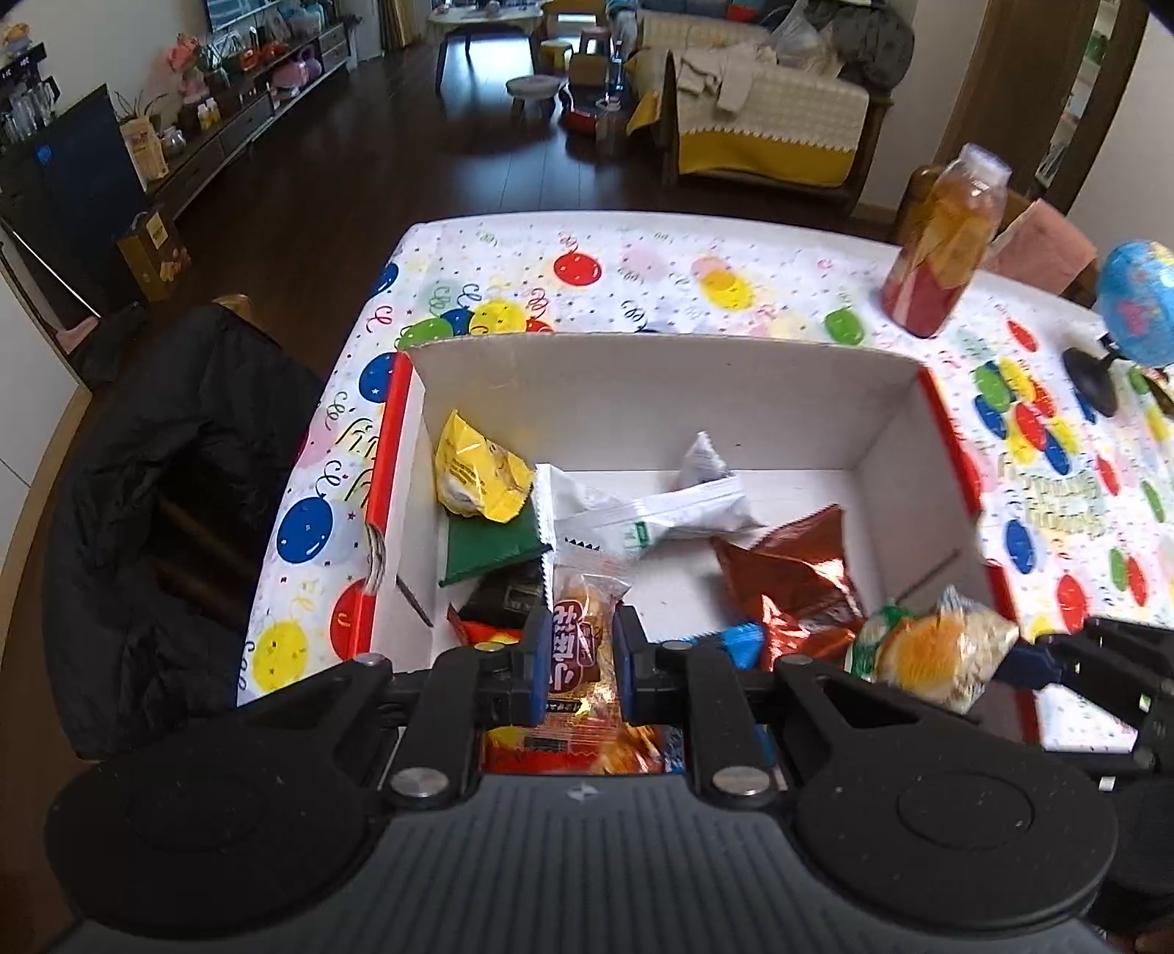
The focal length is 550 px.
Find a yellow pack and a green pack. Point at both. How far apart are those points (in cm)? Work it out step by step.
Yellow pack: at (478, 478), depth ≈ 27.0 cm
Green pack: at (492, 544), depth ≈ 25.9 cm
Gap across the image ≈ 3.3 cm
Depth gap = 27.0 - 25.9 = 1.1 cm
Distance = sqrt(gap across the image^2 + depth gap^2) = sqrt(3.3^2 + 1.1^2) = 3.5 cm
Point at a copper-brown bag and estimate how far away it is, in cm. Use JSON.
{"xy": [793, 580], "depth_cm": 25.9}
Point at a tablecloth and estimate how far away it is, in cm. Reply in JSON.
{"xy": [661, 257], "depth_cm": 45.3}
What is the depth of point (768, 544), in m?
0.269
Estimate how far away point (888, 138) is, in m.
1.538
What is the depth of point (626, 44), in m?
2.086
